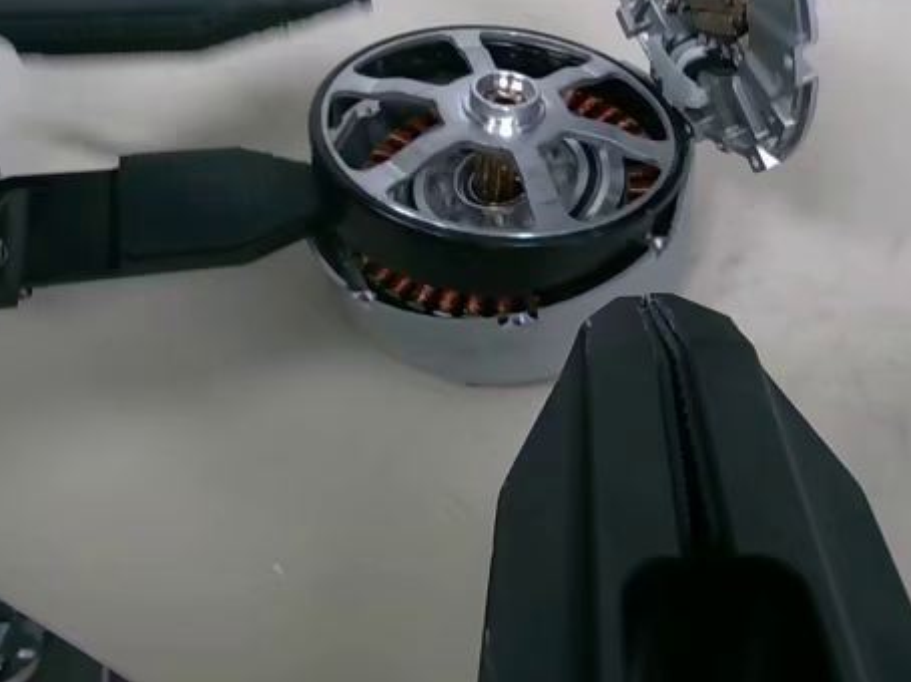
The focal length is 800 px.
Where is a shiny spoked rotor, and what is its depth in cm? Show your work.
Position in the image: (510, 135)
Edge pixels: (318, 111), (679, 156)
Span in the image = √((679 − 318)² + (156 − 111)²) = 364 px
Physical span ≈ 8.4 cm
Depth = focal length × physical span / span in the image = 800 × 8.4 / 364 = 18.5 cm
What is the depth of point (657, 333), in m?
0.082
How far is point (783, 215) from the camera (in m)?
0.207
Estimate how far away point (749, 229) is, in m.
0.205
